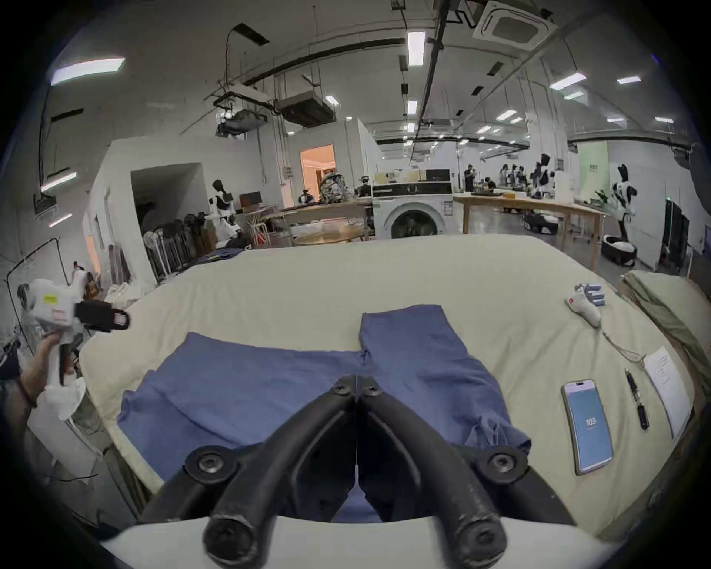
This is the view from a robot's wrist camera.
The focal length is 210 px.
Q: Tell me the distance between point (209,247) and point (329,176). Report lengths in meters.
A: 4.10
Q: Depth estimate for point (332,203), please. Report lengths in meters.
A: 1.70
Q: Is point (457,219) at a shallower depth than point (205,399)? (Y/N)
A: N.
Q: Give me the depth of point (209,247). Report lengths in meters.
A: 4.18
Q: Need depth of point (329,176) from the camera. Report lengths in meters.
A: 1.67
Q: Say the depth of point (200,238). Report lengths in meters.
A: 3.97
